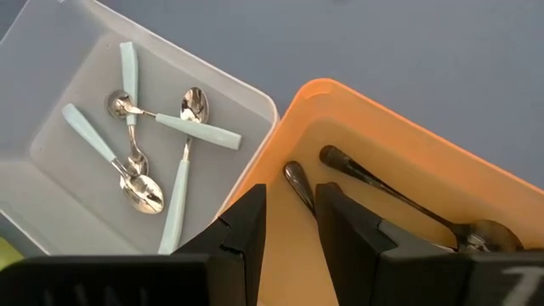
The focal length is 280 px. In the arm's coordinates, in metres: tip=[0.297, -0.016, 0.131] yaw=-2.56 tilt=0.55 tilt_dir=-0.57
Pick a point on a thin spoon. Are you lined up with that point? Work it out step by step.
Thin spoon: pixel (216, 135)
Spot straight below the gripper: (321, 195)
Offset right in the picture ≈ -0.092 m
Offset up in the picture ≈ 0.055 m
Picture right, in the arm's axes = (cos(yaw), sin(yaw)) = (cos(-2.56), sin(-2.56)) = (-0.836, -0.549)
Picture up, in the arm's axes = (-sin(yaw), cos(yaw)) = (0.549, -0.836)
Move = offset right × picture right + offset up × picture up = -0.092 × (-0.836, -0.549) + 0.055 × (0.549, -0.836) = (0.107, 0.005) m
Target = tip + move = (0.297, -0.016) + (0.107, 0.005) = (0.404, -0.011) m
Distance to move = √(0.107² + 0.005²) = 0.107 m
Lined up (within 0.02 m)? 0.107 ≥ 0.02, so no
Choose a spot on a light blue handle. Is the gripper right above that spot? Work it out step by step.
Light blue handle: pixel (74, 117)
Spot straight below the gripper: (321, 195)
Offset right in the picture ≈ -0.249 m
Offset up in the picture ≈ 0.079 m
Picture right, in the arm's axes = (cos(yaw), sin(yaw)) = (cos(-2.56), sin(-2.56)) = (-0.836, -0.549)
Picture up, in the arm's axes = (-sin(yaw), cos(yaw)) = (0.549, -0.836)
Move = offset right × picture right + offset up × picture up = -0.249 × (-0.836, -0.549) + 0.079 × (0.549, -0.836) = (0.252, 0.071) m
Target = tip + move = (0.297, -0.016) + (0.252, 0.071) = (0.549, 0.055) m
Distance to move = √(0.252² + 0.071²) = 0.262 m
Lined up (within 0.02 m)? 0.262 ≥ 0.02, so no
